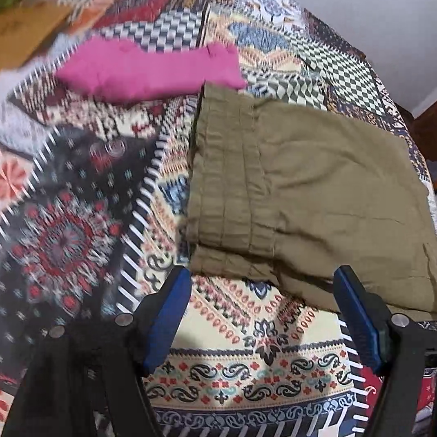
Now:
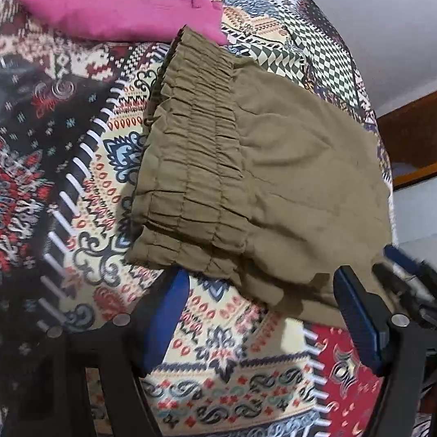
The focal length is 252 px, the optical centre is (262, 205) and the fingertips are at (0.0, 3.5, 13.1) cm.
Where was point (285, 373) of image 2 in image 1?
[323, 358]
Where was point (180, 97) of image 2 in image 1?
[212, 143]
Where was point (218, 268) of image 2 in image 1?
[258, 272]
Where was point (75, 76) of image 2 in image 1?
[123, 136]
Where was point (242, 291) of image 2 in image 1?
[281, 290]
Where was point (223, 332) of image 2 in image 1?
[267, 323]
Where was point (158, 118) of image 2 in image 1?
[197, 163]
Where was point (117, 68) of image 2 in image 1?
[158, 125]
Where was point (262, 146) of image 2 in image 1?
[285, 171]
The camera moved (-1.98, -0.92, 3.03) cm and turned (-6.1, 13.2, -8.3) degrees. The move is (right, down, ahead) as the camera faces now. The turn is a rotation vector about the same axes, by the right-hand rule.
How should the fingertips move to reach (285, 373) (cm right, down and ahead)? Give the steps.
Same point in image 1: (323, 358)
Lens distortion: large, but it has little effect on this depth
With the camera's turn undone = (323, 358) rotated by (6.1, -13.2, 8.3) degrees = (243, 324)
Parallax in y = 324 - 373 = -49 px
Pixels from centre = 324 - 205 = 119 px
Depth = (focal length * move down - pixels from centre * move ahead) / parallax = (252 * (-0.92) - 119 * 3.03) / (-49) = (-231.84 - 360.57) / (-49) = -592.41 / (-49) = 12.1 cm
Right of the camera ≈ 1.3 cm
Down from the camera ≈ 9.7 cm
From the fingertips = (right, down, depth) - fingertips = (1.3, 9.7, 12.1) - (0.0, 3.5, 13.1) = (1.3, 6.2, -1.0) cm
Between the fingers? no
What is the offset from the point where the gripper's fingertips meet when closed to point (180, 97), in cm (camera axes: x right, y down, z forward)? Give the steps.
Same point in image 1: (212, 143)
Lens distortion: too large to triangulate
Estimated depth ≈ 12.8 cm
Right of the camera ≈ -4.6 cm
Down from the camera ≈ -6.1 cm
From the fingertips = (right, down, depth) - fingertips = (-4.6, -6.1, 12.8) - (0.0, 3.5, 13.1) = (-4.6, -9.6, -0.3) cm
Between the fingers? no
